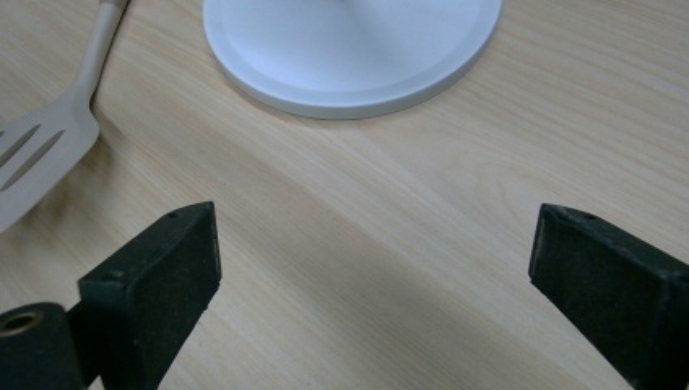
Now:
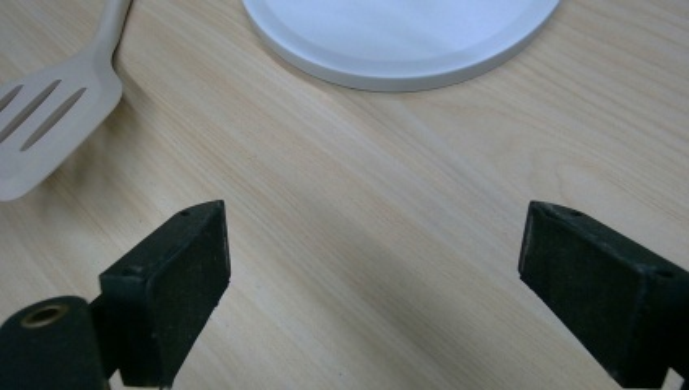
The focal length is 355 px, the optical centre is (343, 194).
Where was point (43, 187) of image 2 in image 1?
[22, 225]
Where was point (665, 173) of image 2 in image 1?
[593, 178]
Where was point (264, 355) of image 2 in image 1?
[235, 371]
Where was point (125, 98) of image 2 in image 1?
[103, 137]
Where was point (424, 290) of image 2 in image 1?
[384, 298]
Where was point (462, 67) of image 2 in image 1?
[408, 94]
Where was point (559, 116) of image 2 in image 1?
[499, 132]
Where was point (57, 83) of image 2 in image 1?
[37, 127]
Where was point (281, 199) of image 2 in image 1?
[250, 222]
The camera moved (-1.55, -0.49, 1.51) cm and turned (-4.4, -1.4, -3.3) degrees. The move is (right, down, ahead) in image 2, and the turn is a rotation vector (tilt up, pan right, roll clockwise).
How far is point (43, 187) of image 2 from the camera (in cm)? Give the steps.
In image 1: (22, 225)
Lens distortion: small
With the camera's turn undone = (22, 225) rotated by (4.4, 1.4, 3.3) degrees = (38, 179)
Disparity in y = 179 - 187 = -8 px, too small to triangulate
Depth ≈ 19.8 cm
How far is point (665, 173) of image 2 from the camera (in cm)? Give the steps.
In image 1: (593, 178)
Lens distortion: small
With the camera's turn undone = (593, 178) rotated by (4.4, 1.4, 3.3) degrees = (609, 165)
Disparity in x = 609 - 665 = -56 px
Pixels from centre = 609 - 343 = 266 px
Depth = (focal length × move right - pixels from centre × move ahead) / disparity = (355 × (-1.55) - 266 × 1.51) / (-56) = (-550.25 - 401.66) / (-56) = -951.91 / (-56) = 17.0 cm
